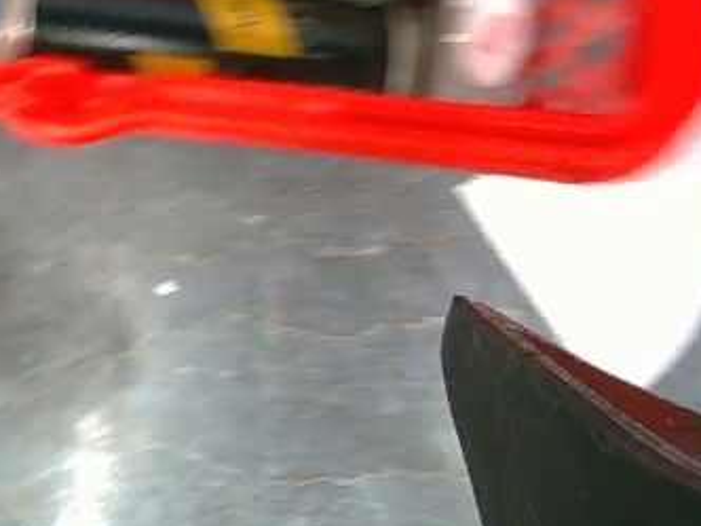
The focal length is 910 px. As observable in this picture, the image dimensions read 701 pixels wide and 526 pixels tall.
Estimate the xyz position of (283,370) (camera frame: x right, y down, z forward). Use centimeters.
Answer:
(-3.3, 5.1, 44.0)

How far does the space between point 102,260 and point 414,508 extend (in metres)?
0.19

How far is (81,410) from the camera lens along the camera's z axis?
445 mm

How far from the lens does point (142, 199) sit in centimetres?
44.7

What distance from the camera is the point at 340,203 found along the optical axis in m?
0.44

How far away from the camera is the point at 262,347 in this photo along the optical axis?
44.1 centimetres

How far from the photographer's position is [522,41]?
313 millimetres

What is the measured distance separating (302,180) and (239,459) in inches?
5.42

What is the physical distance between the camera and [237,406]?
17.35 inches

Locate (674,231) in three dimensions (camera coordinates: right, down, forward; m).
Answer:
(0.141, -0.015, 0.434)

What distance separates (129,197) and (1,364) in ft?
0.36

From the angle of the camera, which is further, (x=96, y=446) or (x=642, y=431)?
(x=96, y=446)

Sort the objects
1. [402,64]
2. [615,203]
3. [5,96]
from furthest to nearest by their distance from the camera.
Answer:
[615,203]
[402,64]
[5,96]

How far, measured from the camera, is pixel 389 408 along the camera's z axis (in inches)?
17.21

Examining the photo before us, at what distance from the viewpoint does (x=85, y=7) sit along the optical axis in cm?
31.9

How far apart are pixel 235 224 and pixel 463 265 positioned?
0.359 feet

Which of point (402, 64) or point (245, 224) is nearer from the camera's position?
point (402, 64)

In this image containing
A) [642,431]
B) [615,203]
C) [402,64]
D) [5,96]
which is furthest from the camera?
[615,203]

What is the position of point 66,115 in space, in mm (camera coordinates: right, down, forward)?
(-66, -34, 203)

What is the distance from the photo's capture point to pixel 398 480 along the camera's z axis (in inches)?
17.15

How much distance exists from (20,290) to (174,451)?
11.4 centimetres

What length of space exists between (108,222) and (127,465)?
12.1 cm
